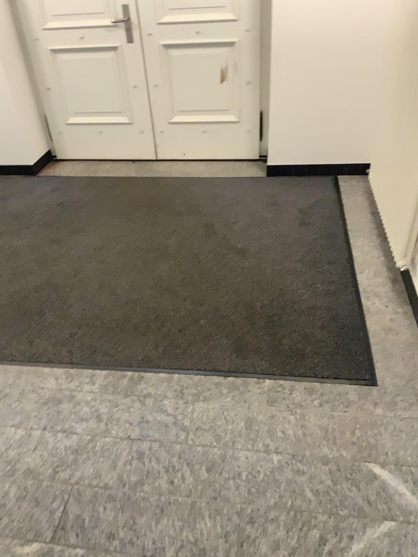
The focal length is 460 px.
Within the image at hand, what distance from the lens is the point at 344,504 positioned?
5.05 feet

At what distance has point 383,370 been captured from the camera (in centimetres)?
198

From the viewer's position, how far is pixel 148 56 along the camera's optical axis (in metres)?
3.42

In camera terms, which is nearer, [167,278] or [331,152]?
[167,278]

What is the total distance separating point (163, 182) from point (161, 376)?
1955 millimetres

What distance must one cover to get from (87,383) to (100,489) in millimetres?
503

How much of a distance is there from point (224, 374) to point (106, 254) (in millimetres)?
1193

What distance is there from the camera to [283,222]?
3.01 metres

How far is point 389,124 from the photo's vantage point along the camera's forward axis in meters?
2.50

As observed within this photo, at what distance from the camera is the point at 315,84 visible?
312 centimetres

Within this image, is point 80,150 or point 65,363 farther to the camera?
point 80,150

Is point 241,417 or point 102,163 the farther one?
point 102,163

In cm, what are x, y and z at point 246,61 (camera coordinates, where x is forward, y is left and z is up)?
(334, -27, 153)

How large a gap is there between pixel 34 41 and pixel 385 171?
271 cm

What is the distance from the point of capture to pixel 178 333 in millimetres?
2246

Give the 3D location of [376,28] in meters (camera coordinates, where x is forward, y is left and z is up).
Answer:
(2.67, -0.97, 1.41)

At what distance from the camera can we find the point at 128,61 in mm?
3449

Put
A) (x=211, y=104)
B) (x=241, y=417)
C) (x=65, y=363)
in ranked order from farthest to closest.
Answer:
(x=211, y=104)
(x=65, y=363)
(x=241, y=417)

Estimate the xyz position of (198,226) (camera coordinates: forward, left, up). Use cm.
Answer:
(303, 7, 30)

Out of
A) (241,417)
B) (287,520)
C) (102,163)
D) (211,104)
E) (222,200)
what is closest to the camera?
(287,520)

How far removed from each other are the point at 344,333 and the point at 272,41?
1.98 m

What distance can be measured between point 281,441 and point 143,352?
29.7 inches

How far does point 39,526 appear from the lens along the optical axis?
1535mm
